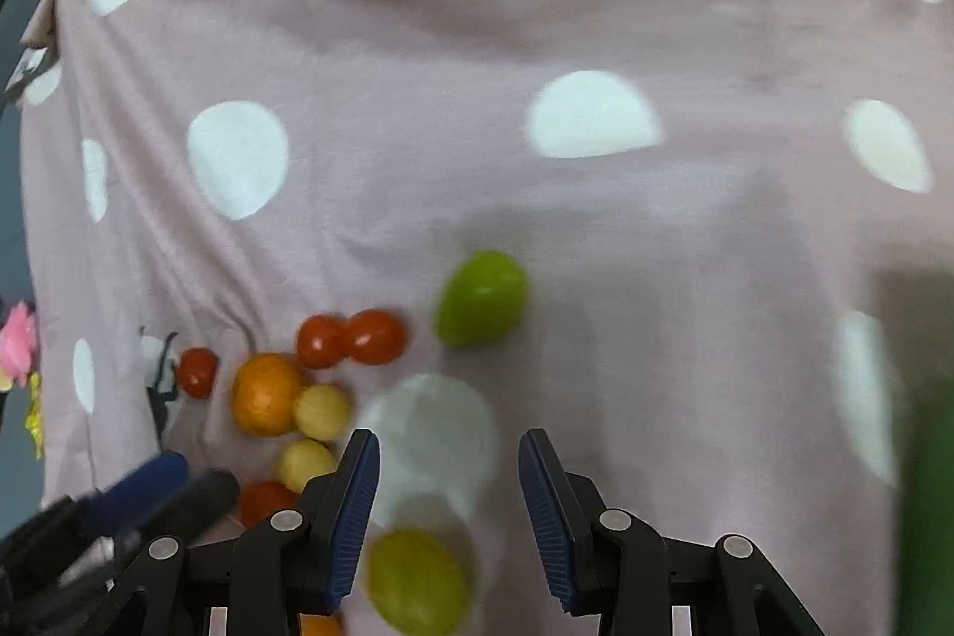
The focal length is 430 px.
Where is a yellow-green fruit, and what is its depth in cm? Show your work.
Location: (321, 410)
Opposite edges: (322, 384), (322, 440)
Apparent size = 440 - 384 = 56 px
True size: about 2.5 cm
Distance = focal length * true size / apparent size = 430 * 2.5 / 56 = 19.2 cm
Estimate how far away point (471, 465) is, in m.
0.16
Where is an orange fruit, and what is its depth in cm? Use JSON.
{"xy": [268, 382], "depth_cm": 18.5}
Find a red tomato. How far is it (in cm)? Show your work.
Location: (375, 332)
Opposite edges: (346, 336), (408, 336)
Apparent size = 408 - 346 = 62 px
True size: about 2.9 cm
Distance = focal length * true size / apparent size = 430 * 2.9 / 62 = 20.1 cm
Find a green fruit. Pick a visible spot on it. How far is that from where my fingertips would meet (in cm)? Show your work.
Where the fingertips would meet: pixel (451, 448), depth: about 12.9 cm
Green fruit: pixel (483, 301), depth: about 16.4 cm
Forward = object depth - fingertip depth = 16.4 - 12.9 = 3.5 cm
Right of the fingertips: about 1.2 cm
Down from the fingertips: about -4.8 cm
Total distance = sqrt(forward^2 + right^2 + down^2) = sqrt(3.5^2 + 1.2^2 + (-4.8)^2) = 6.1 cm
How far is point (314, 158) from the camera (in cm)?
20.6
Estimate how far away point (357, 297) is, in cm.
21.0
